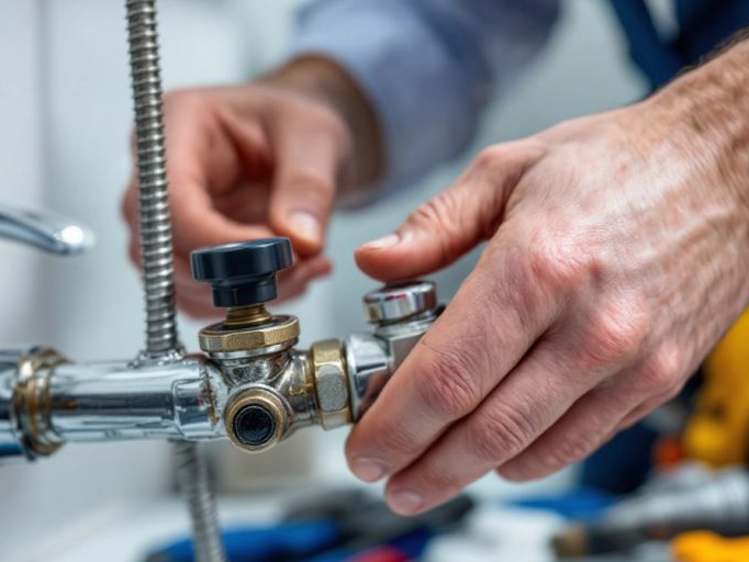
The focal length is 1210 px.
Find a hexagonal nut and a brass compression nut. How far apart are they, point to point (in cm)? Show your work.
Hexagonal nut: at (249, 335), depth ~ 39.5 cm
Brass compression nut: at (35, 401), depth ~ 44.0 cm
Gap across the image ~ 8.5 cm
Depth gap = 44.0 - 39.5 = 4.5 cm
Straight-line distance = sqrt(gap across the image**2 + depth gap**2) = sqrt(8.5**2 + 4.5**2) = 9.6 cm
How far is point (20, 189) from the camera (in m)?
0.61
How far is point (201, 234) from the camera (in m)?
0.54
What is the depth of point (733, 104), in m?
0.46
